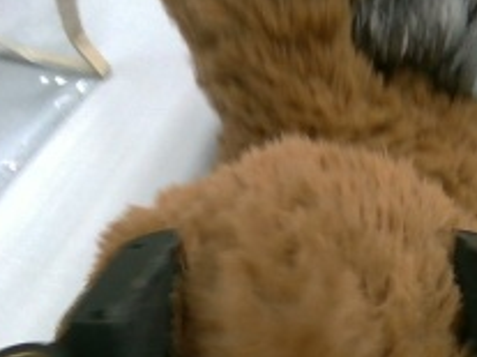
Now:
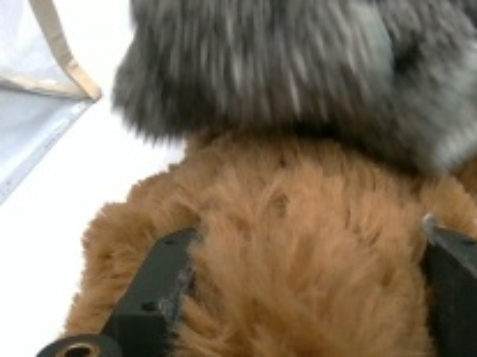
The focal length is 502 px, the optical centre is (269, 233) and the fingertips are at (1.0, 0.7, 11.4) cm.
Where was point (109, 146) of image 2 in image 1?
[123, 129]
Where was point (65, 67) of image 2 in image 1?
[74, 40]
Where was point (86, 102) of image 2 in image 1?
[94, 79]
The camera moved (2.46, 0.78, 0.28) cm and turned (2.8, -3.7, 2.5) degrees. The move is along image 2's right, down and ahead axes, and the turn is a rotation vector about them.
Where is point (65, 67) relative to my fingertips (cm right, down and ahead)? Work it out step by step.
In image 1: (74, 40)
Lens distortion: small
Without the rotation = (74, 40) rotated by (-2.8, 3.7, -2.5) degrees = (106, 79)
Shift in x = 106 − 65 = 41 px
Pixels from centre = 106 − 269 = -163 px
Depth = (focal length × move right − pixels from centre × move ahead) / shift = (502 × 2.46 − (-163) × 0.28) / 41 = (1234.92 − (-45.64)) / 41 = 1280.56 / 41 = 31.2 cm
Right of the camera = (x − centre x) × depth / focal length = (65 − 269) × 31.2 / 502 = -12.7 cm
Down from the camera = (y − centre y) × depth / focal length = (67 − 233) × 31.2 / 502 = -10.3 cm
Offset = (right, down, depth) − fingertips = (-12.7, -10.3, 31.2) − (1.0, 0.7, 11.4) = (-13.7, -11.0, 19.8) cm
Would closing now pinch that exact spot? no
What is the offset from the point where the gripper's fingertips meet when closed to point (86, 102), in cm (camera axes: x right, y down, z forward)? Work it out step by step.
In image 1: (94, 79)
Lens distortion: small
Without the rotation = (94, 79) rotated by (-2.8, 3.7, -2.5) degrees = (126, 115)
Shift in x = 126 − 86 = 40 px
Pixels from centre = 126 − 269 = -143 px
Depth = (focal length × move right − pixels from centre × move ahead) / shift = (502 × 2.46 − (-143) × 0.28) / 40 = (1234.92 − (-40.04)) / 40 = 1274.96 / 40 = 31.9 cm
Right of the camera = (x − centre x) × depth / focal length = (86 − 269) × 31.9 / 502 = -11.6 cm
Down from the camera = (y − centre y) × depth / focal length = (102 − 233) × 31.9 / 502 = -8.3 cm
Offset = (right, down, depth) − fingertips = (-11.6, -8.3, 31.9) − (1.0, 0.7, 11.4) = (-12.6, -9.0, 20.5) cm
Would closing now pinch that exact spot? no
